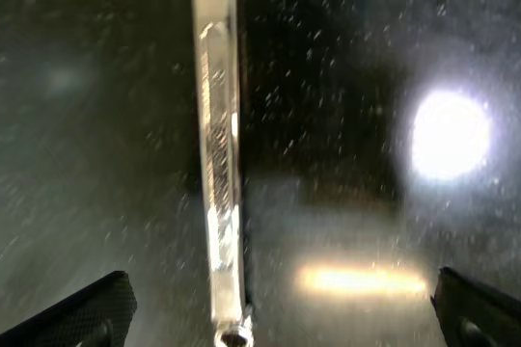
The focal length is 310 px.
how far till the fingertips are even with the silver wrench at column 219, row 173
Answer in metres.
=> 0.028 metres
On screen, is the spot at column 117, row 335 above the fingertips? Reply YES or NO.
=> NO
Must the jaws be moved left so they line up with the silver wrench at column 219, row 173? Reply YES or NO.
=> YES
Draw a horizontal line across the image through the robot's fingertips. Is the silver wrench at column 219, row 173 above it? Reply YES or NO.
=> YES
